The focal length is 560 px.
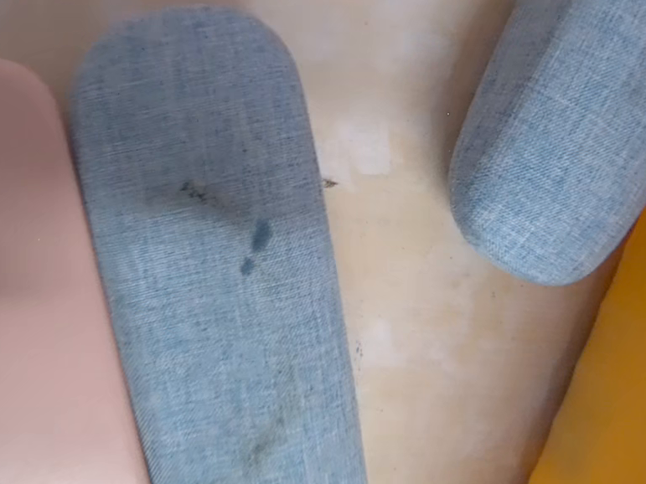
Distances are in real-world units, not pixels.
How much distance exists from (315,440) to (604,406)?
10.7 cm

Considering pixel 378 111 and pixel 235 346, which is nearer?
pixel 235 346

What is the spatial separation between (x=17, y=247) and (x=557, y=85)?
0.477 ft

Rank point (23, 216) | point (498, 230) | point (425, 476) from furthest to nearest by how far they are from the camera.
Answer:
point (425, 476) > point (498, 230) > point (23, 216)

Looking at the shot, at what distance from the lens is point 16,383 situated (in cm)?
12.2

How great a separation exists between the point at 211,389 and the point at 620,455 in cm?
13.0

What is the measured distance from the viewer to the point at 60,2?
0.453 ft

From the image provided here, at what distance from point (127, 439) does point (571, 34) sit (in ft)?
0.51

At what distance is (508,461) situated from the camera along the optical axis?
0.23m

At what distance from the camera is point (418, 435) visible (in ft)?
0.68

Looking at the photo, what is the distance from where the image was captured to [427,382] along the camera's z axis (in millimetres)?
205

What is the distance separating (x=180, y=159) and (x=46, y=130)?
1.21 inches

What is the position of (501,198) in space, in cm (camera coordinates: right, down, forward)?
(4.9, -1.2, 16.9)

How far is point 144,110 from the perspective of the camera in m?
0.12

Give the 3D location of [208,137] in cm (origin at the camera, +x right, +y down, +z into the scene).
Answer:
(-2.7, -2.3, 12.7)

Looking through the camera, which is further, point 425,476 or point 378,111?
point 425,476

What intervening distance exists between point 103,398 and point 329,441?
6.0cm

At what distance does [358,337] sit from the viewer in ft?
0.63

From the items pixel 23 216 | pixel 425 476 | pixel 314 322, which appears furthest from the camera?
pixel 425 476

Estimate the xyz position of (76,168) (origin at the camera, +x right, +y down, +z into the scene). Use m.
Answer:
(-0.058, -0.016, 0.124)

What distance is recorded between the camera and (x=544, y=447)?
8.75 inches

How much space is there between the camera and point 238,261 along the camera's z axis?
134 mm

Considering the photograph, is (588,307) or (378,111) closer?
(378,111)
